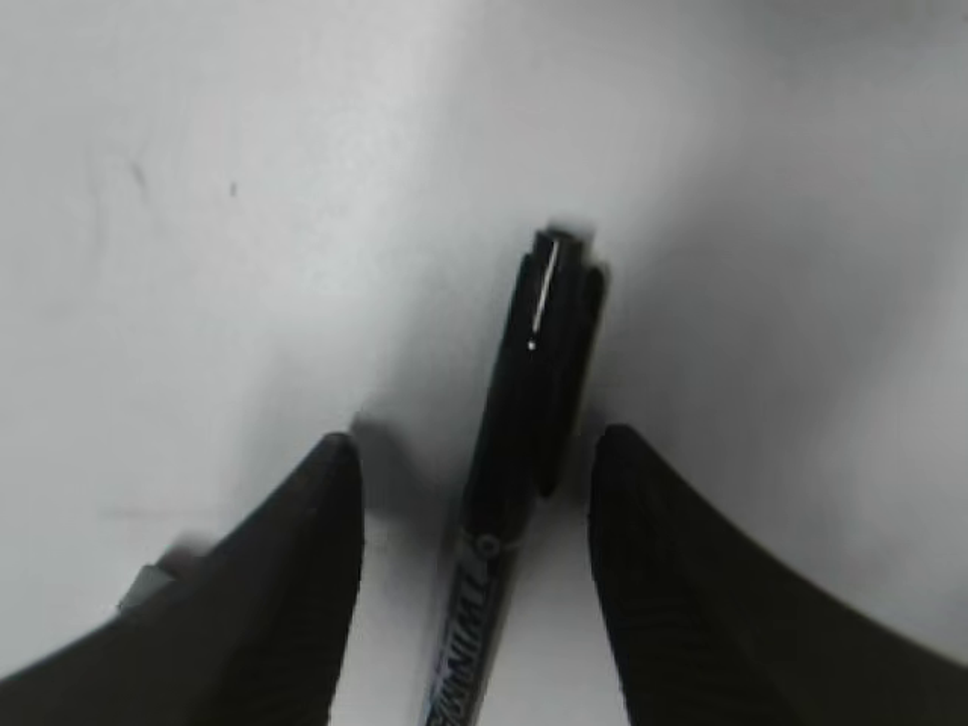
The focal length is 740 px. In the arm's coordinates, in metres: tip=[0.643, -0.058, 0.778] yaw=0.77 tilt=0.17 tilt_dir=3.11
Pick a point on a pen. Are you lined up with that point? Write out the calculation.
Pen: pixel (533, 394)
Spot straight below the gripper: (481, 492)
Gap right in the picture ~ 0.009 m
Gap up in the picture ~ 0.019 m
Picture right, in the arm's axes = (cos(yaw), sin(yaw)) = (cos(0.77), sin(0.77)) = (0.718, 0.696)
Picture up, in the arm's axes = (-sin(yaw), cos(yaw)) = (-0.696, 0.718)
Move = gap right * picture right + gap up * picture up = 0.009 * (0.718, 0.696) + 0.019 * (-0.696, 0.718) = (-0.007, 0.020) m
New position = tip + move = (0.643, -0.058) + (-0.007, 0.020) = (0.636, -0.038) m
Length of the move = sqrt((-0.007)**2 + 0.020**2) = 0.021 m
Lined up (within 0.02 m)? 0.021 >= 0.02, so no
